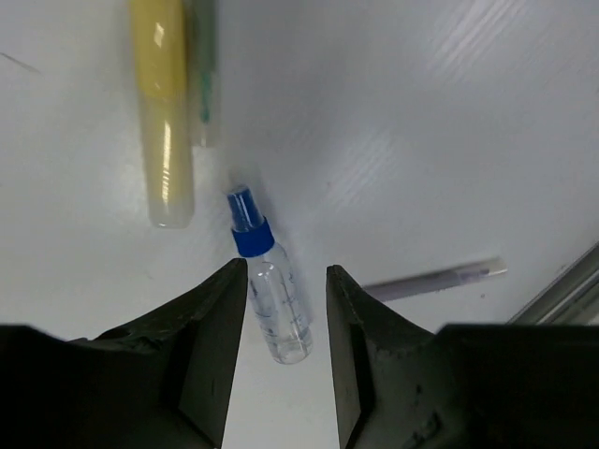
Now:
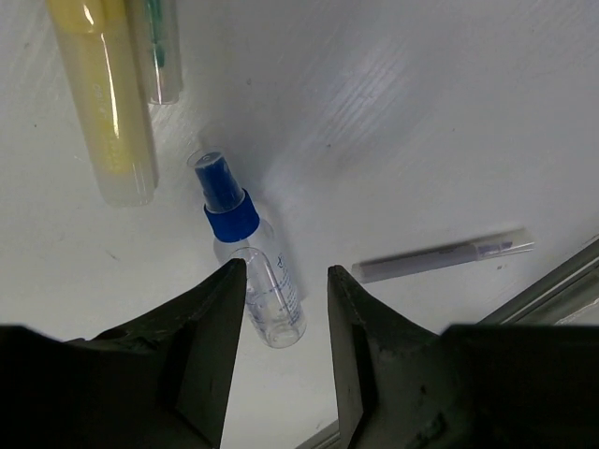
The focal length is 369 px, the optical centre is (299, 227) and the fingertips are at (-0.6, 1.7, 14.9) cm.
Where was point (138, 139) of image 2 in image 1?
[184, 175]
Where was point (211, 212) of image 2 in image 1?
[236, 231]
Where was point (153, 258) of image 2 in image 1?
[183, 278]
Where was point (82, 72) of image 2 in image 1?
[149, 125]
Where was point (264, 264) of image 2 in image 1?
[277, 278]
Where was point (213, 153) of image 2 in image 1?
[241, 185]
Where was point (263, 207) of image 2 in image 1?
[278, 233]
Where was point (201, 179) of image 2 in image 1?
[231, 204]
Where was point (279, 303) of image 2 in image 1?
[290, 316]
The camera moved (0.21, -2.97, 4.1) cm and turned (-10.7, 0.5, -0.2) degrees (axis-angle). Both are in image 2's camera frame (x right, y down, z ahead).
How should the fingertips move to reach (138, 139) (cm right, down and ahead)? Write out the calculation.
Match in image 1: (184, 175)
Lens distortion: small
With the camera's turn undone = (184, 175) rotated by (10.7, -0.5, 0.2) degrees = (175, 101)
Parallax in y = 101 - 139 = -38 px
Pixels from centre = 101 - 227 = -126 px
Depth = (focal length · move down - pixels from centre · move ahead) / parallax = (369 · (-2.97) - (-126) · 4.1) / (-38) = (-1095.93 - (-516.6)) / (-38) = -579.33 / (-38) = 15.2 cm
Right of the camera = (x - centre x) · depth / focal length = (138 - 299) · 15.2 / 369 = -6.6 cm
Down from the camera = (y - centre y) · depth / focal length = (139 - 227) · 15.2 / 369 = -3.6 cm
Offset = (right, down, depth) - fingertips = (-6.6, -3.6, 15.2) - (-0.6, 1.7, 14.9) = (-6.0, -5.3, 0.3) cm
Would closing now pinch that exact spot? no
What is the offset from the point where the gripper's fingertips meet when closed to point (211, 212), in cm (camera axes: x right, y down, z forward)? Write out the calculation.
Match in image 1: (236, 231)
Lens distortion: small
With the camera's turn undone = (236, 231) rotated by (10.7, -0.5, 0.2) degrees = (232, 161)
Parallax in y = 161 - 212 = -51 px
Pixels from centre = 161 - 227 = -66 px
Depth = (focal length · move down - pixels from centre · move ahead) / parallax = (369 · (-2.97) - (-66) · 4.1) / (-51) = (-1095.93 - (-270.6)) / (-51) = -825.33 / (-51) = 16.2 cm
Right of the camera = (x - centre x) · depth / focal length = (211 - 299) · 16.2 / 369 = -3.9 cm
Down from the camera = (y - centre y) · depth / focal length = (212 - 227) · 16.2 / 369 = -0.7 cm
Offset = (right, down, depth) - fingertips = (-3.9, -0.7, 16.2) - (-0.6, 1.7, 14.9) = (-3.3, -2.4, 1.3) cm
Would closing now pinch that exact spot? no
